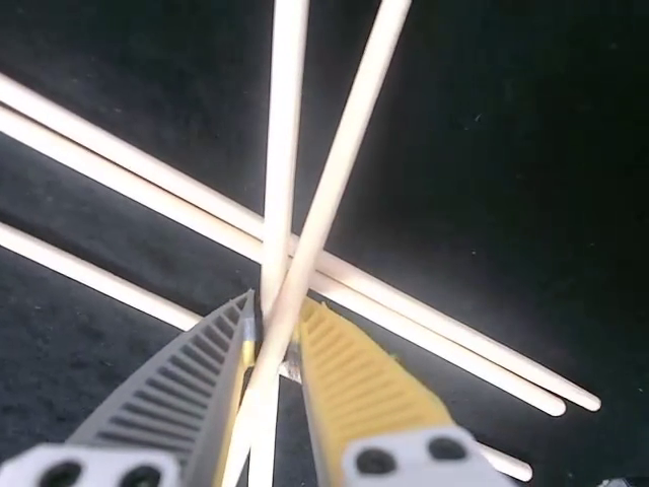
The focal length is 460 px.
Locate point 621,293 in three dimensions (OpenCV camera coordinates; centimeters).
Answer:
(8.6, 1.6, 12.8)

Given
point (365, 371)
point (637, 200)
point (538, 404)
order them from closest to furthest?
point (365, 371)
point (637, 200)
point (538, 404)

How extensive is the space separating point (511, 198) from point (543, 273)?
2.4 centimetres

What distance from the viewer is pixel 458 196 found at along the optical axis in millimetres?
124

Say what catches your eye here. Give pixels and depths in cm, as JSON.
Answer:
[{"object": "held chopsticks", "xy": [335, 178], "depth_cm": 11.0}]

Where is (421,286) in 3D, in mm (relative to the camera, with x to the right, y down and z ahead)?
(31, 14, 133)

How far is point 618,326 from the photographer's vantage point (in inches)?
5.18

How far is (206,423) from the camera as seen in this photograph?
0.08m

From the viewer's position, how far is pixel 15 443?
0.548 ft

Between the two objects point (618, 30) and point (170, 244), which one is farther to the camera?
point (170, 244)

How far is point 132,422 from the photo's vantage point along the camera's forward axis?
0.262 ft

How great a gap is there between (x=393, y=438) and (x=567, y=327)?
83mm

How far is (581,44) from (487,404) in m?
0.10

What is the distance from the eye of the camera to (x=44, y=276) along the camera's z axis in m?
0.14

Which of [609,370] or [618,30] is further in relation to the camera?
[609,370]

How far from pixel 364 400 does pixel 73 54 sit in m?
0.11

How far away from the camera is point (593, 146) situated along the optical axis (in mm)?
116

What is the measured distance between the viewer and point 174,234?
0.440ft
